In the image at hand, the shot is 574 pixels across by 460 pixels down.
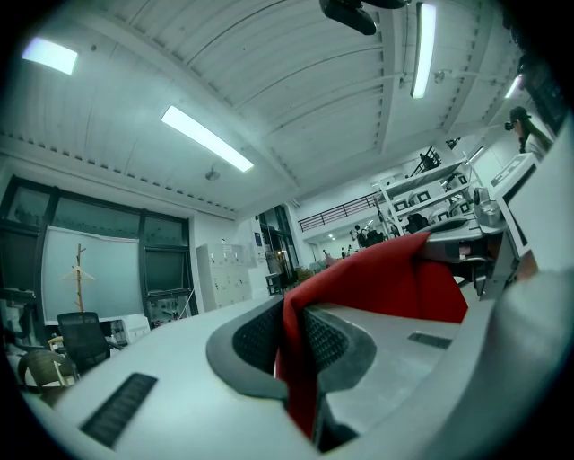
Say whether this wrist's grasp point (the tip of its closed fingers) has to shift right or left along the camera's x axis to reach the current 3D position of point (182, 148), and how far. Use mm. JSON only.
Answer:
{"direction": "left", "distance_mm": 1459}

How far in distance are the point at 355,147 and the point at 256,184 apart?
7.336 ft

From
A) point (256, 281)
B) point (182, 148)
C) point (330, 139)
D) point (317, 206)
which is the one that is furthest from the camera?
point (317, 206)

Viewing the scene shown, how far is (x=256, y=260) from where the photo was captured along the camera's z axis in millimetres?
4072

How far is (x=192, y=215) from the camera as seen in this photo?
260.2 centimetres

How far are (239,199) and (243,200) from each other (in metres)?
0.131

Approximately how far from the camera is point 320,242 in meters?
6.253

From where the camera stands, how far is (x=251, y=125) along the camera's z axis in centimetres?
151.3

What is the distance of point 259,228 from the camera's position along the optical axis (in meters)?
4.755

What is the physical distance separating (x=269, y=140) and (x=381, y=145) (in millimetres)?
2191

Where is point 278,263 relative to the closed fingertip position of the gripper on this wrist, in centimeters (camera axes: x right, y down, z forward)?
(-27.2, 118.9, 456.0)

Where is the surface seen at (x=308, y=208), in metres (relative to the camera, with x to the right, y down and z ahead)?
(1.033, -0.919, 6.205)

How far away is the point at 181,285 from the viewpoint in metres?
2.189

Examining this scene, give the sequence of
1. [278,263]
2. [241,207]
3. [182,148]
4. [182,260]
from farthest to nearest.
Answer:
[278,263] → [241,207] → [182,260] → [182,148]

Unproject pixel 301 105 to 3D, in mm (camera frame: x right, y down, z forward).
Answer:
(206, -1595, 1385)

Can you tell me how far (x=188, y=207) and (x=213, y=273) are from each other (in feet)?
4.839

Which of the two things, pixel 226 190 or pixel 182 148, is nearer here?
pixel 182 148

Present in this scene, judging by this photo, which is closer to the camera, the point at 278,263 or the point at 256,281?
the point at 256,281

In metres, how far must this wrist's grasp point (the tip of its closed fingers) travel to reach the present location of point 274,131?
2.164

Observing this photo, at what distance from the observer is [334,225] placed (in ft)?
18.581

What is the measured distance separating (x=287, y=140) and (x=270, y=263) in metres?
3.789

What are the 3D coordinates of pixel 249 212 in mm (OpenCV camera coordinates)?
(-976, -434, 3557)

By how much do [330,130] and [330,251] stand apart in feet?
16.783

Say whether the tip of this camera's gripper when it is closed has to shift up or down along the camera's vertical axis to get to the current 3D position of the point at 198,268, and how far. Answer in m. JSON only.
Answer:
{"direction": "down", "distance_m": 0.701}

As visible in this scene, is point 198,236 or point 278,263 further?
point 278,263

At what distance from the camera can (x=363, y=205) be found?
536.1cm

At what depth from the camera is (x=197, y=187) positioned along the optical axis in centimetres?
230.3
